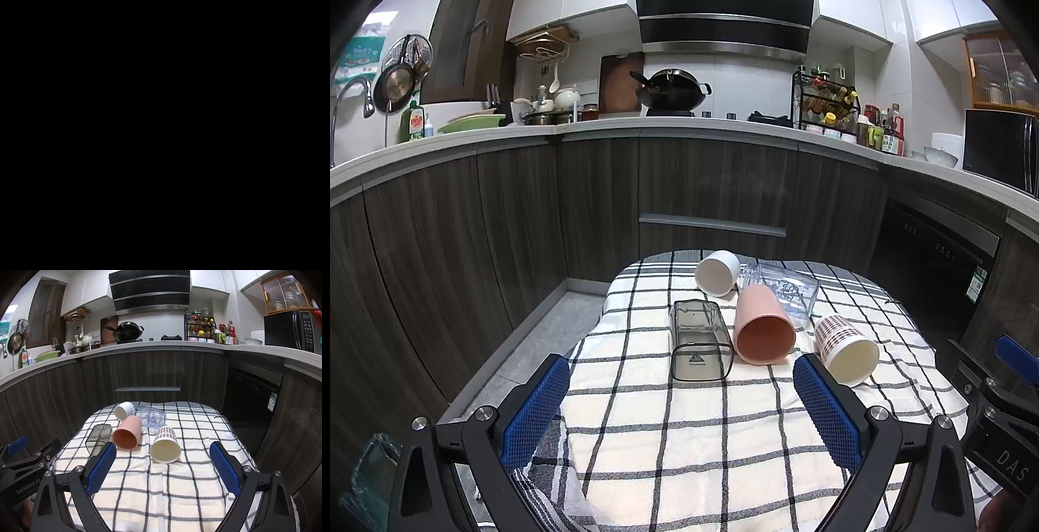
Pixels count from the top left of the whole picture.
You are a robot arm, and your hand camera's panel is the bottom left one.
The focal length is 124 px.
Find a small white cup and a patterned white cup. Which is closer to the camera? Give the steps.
Small white cup: at (123, 410), depth ≈ 44.6 cm
Patterned white cup: at (166, 444), depth ≈ 27.2 cm
Comparison: 27.2 < 44.6
Closer: patterned white cup
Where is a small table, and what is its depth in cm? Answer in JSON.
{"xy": [231, 431], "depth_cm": 39.3}
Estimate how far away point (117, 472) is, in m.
0.258
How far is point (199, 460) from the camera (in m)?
0.293
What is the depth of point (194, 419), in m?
0.485
